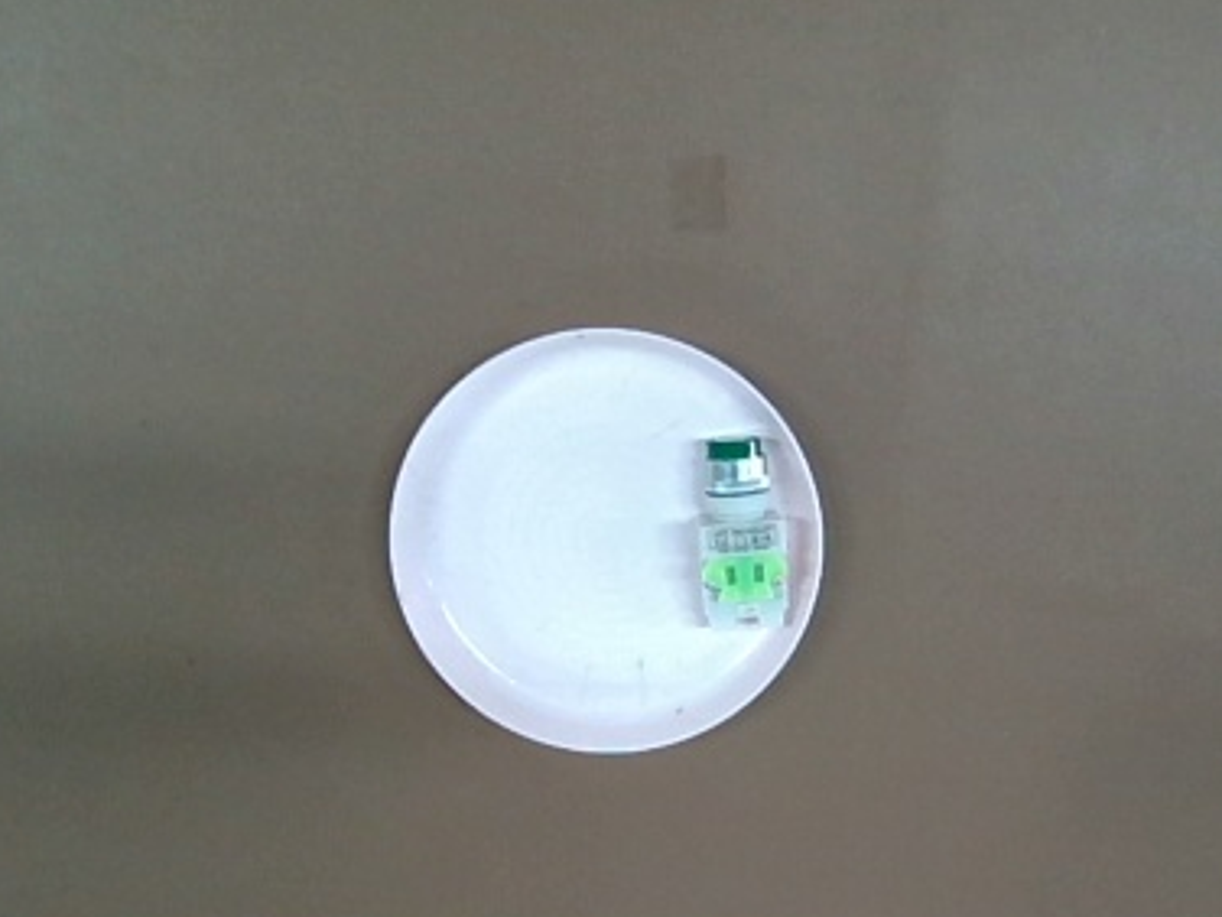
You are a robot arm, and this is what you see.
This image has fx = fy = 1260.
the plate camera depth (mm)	548
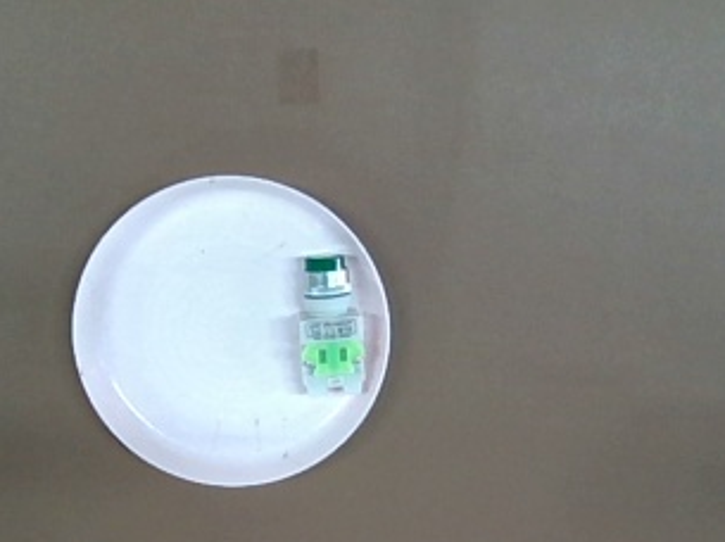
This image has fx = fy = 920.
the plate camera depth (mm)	547
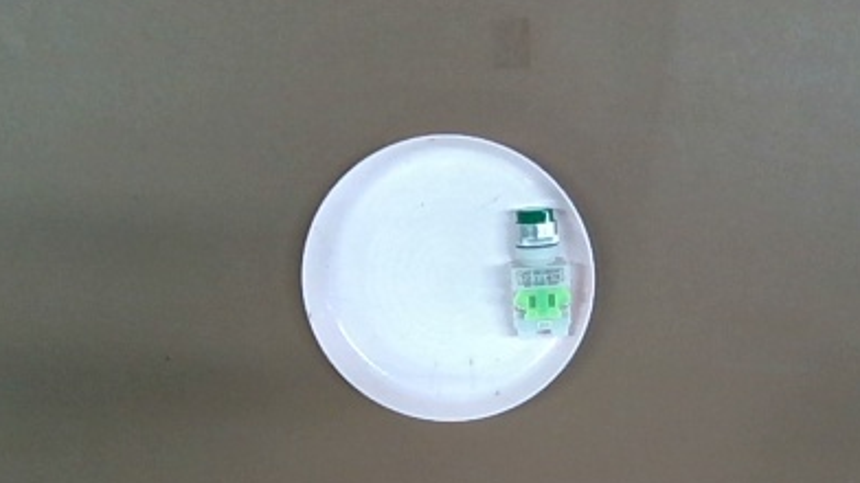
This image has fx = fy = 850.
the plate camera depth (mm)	549
